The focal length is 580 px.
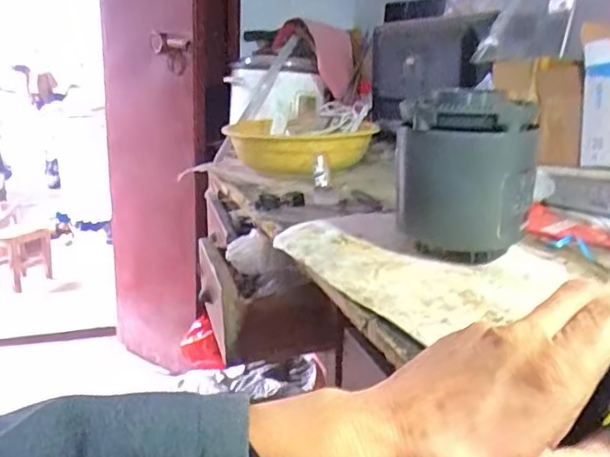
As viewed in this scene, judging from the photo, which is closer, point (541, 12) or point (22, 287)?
point (541, 12)

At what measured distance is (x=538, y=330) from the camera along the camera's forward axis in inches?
10.12

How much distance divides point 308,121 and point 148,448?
4.427 feet

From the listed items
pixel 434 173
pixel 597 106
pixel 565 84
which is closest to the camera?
pixel 434 173

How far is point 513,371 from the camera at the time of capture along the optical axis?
238 mm

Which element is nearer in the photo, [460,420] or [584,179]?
[460,420]

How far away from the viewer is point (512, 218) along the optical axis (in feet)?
2.311

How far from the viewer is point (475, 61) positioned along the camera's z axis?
1074 millimetres

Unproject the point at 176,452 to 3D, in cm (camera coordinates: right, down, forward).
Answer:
(-5.2, 9.1, 23.4)

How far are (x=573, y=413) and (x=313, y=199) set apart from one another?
0.832 m

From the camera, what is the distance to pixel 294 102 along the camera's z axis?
4.961 ft

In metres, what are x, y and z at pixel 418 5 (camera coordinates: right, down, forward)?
(0.321, -0.633, 1.641)

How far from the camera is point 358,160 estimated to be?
129.7 cm

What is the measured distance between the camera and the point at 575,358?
0.239m

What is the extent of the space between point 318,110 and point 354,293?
0.938 metres

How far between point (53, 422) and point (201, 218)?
1454 millimetres

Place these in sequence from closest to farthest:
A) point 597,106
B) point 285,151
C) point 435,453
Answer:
point 435,453 < point 597,106 < point 285,151

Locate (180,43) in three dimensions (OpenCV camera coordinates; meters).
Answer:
(-0.331, -0.490, 1.534)

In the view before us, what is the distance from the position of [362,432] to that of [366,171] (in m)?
1.097

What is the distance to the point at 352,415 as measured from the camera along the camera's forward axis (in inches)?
9.84

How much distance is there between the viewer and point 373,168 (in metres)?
1.301

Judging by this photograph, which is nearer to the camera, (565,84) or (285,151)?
(565,84)
